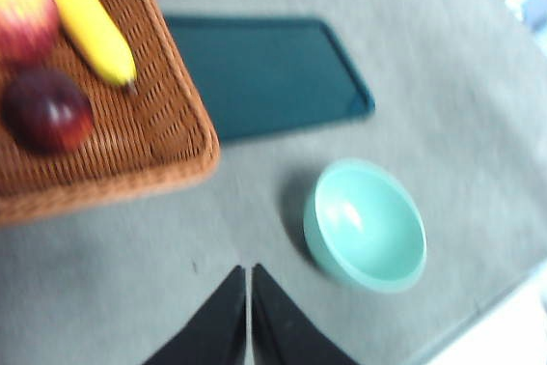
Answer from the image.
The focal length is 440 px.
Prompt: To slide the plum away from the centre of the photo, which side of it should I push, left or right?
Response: right

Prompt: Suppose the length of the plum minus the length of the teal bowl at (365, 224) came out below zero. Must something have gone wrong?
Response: no

